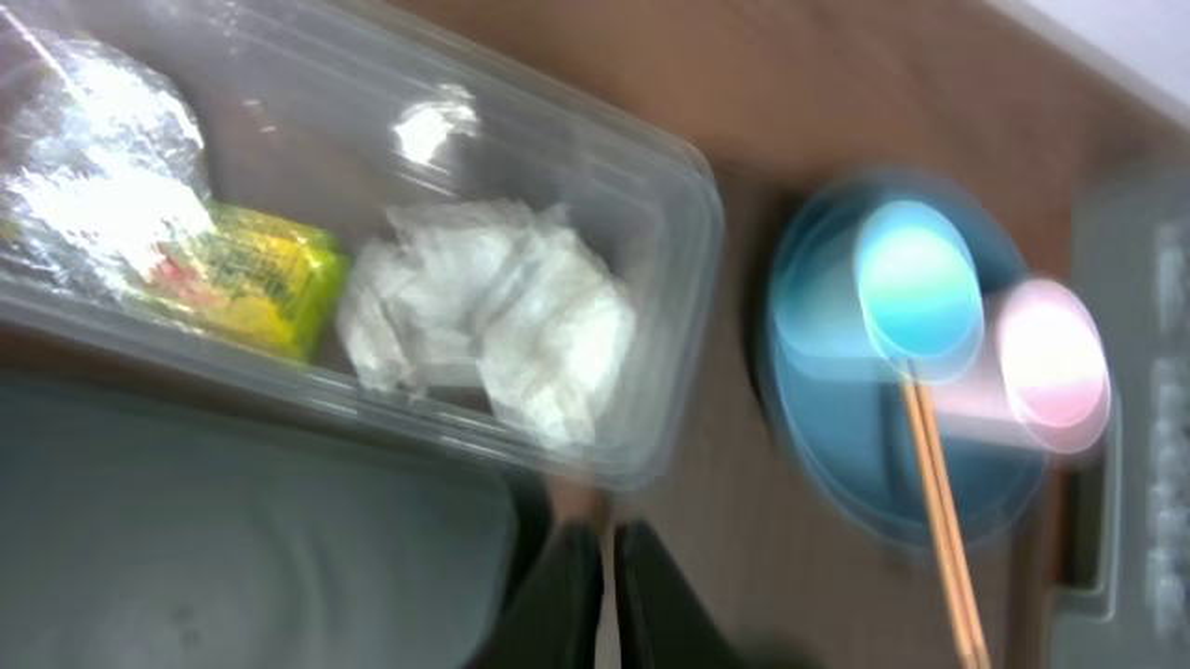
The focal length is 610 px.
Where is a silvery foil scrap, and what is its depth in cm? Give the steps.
Location: (105, 192)
Opposite edges: (105, 47), (105, 301)
Apparent size = 301 - 47 = 254 px
Real size: about 11.5 cm
Distance = focal length * real size / apparent size = 610 * 11.5 / 254 = 27.6 cm
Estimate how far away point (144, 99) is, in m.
0.270
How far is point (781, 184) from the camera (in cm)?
38.1
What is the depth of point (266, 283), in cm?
27.5
